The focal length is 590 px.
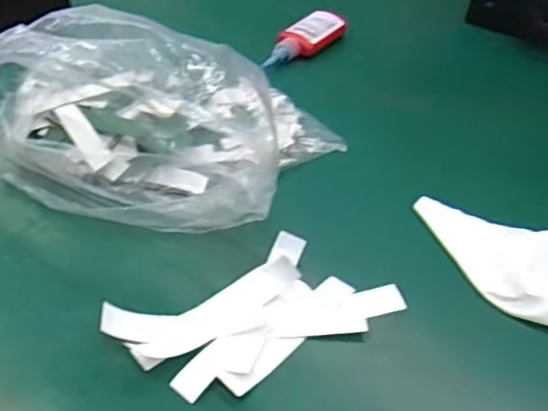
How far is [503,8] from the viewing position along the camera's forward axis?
80.5cm

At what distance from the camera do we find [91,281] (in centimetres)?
52.4

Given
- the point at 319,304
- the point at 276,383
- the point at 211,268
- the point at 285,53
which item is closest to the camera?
the point at 276,383

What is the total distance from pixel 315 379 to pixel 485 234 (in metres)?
0.218

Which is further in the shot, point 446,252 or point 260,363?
point 446,252

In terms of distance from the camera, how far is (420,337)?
0.500 metres

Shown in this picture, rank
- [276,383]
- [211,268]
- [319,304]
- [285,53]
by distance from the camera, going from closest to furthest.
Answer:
[276,383] < [319,304] < [211,268] < [285,53]

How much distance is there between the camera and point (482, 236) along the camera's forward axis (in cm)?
56.9

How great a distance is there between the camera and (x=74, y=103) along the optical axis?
64.5 cm

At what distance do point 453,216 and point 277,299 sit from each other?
0.644ft

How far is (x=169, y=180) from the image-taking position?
574 millimetres

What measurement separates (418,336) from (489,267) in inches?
3.69

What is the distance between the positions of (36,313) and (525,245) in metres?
0.435

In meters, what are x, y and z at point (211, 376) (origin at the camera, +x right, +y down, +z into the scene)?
(-0.048, 0.132, 0.449)

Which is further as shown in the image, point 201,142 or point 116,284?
point 201,142

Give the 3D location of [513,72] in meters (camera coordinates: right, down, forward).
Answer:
(0.317, -0.179, 0.857)

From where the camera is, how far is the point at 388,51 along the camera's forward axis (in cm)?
99.1

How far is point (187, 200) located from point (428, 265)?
0.730 ft

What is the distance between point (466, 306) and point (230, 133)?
0.913 ft

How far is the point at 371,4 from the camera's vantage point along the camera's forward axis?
100.5 centimetres

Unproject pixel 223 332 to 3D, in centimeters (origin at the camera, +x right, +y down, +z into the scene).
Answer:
(-4.2, 10.4, 47.9)

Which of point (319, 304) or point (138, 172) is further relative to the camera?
point (138, 172)

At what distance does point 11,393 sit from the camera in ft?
1.426
